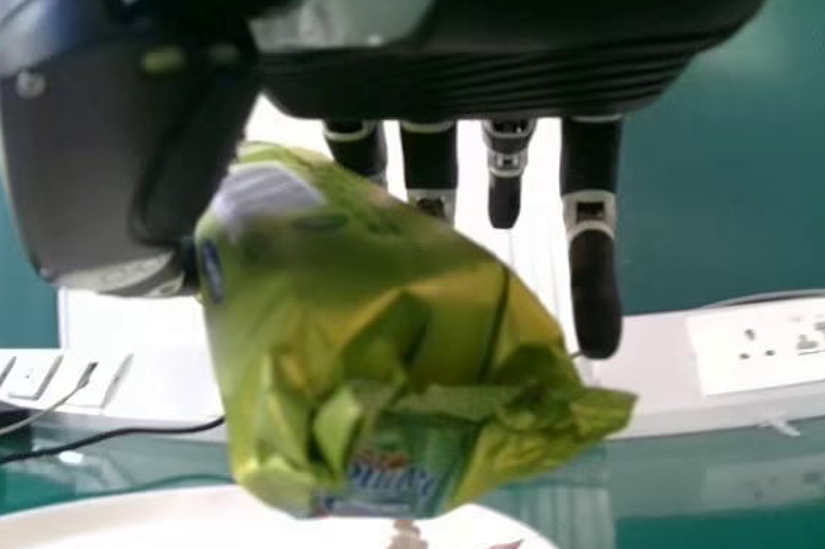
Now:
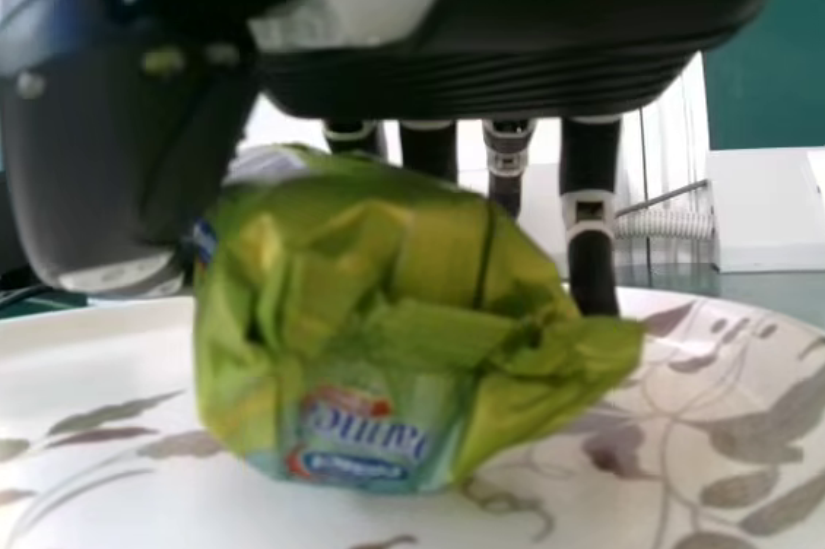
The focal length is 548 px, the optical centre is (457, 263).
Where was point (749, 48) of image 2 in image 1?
[638, 238]
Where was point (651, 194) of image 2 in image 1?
hidden
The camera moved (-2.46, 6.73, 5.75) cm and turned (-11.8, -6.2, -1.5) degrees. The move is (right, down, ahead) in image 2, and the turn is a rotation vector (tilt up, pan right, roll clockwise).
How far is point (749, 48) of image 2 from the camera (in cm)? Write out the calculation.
Same point in image 1: (638, 238)
Lens distortion: too large to triangulate
Estimated depth ≈ 43.0 cm
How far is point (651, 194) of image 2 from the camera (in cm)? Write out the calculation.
Same point in image 1: hidden, so can't triangulate
Estimated depth ≈ 48.2 cm
